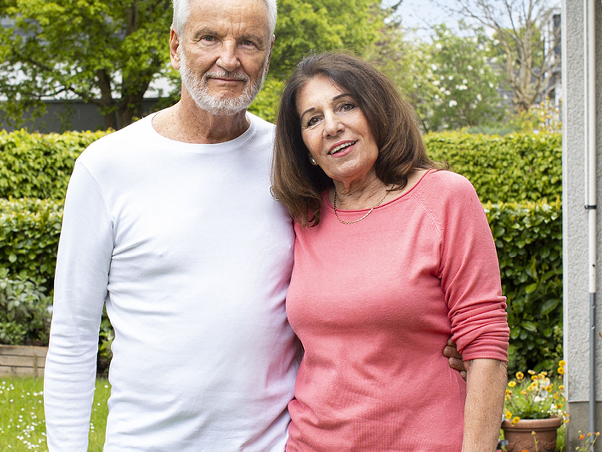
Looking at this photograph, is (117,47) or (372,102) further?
(117,47)

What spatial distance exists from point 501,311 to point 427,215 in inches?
10.5

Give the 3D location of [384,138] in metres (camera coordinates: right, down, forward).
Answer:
(0.20, -0.21, 2.02)

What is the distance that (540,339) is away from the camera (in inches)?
285

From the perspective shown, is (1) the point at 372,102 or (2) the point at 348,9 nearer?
(1) the point at 372,102

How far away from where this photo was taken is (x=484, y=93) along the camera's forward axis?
29.0 meters

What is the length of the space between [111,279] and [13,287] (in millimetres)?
6078

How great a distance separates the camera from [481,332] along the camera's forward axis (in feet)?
5.86

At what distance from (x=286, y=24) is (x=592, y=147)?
1286cm

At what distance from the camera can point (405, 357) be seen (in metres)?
1.85

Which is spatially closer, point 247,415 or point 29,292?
point 247,415

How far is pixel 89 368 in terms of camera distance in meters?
2.09

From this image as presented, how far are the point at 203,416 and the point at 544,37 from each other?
21.7m

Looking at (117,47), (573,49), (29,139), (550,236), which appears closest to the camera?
(573,49)

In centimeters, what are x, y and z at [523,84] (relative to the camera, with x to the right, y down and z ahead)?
(575, -365, 2155)

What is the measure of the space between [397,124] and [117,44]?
15.3 metres

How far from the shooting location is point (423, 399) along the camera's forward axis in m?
1.83

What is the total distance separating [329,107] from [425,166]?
27 centimetres

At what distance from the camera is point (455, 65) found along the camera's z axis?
29113mm

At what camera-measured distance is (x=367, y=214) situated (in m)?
1.98

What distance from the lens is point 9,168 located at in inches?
410

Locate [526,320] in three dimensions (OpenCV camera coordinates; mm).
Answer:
(1969, 825, 7241)

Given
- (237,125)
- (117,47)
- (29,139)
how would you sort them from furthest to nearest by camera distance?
(117,47) → (29,139) → (237,125)
